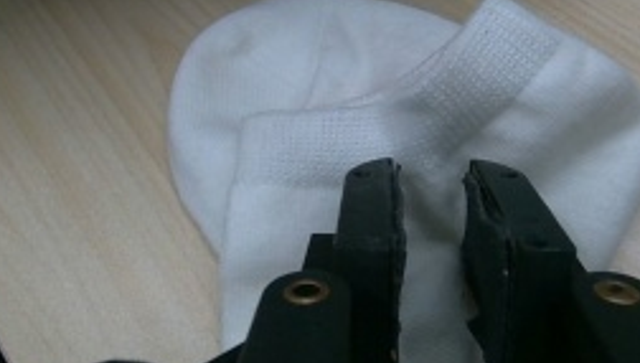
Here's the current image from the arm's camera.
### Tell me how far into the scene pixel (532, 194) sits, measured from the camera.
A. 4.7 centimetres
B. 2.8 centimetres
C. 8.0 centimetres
C. 8.0 centimetres

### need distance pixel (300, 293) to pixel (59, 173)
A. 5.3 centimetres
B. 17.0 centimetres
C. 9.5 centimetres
C. 9.5 centimetres

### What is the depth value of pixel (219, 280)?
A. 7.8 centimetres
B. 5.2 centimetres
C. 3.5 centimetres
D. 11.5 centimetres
D. 11.5 centimetres

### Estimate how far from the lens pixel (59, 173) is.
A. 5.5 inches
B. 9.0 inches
A. 5.5 inches

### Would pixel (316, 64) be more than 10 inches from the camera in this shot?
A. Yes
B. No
B. No

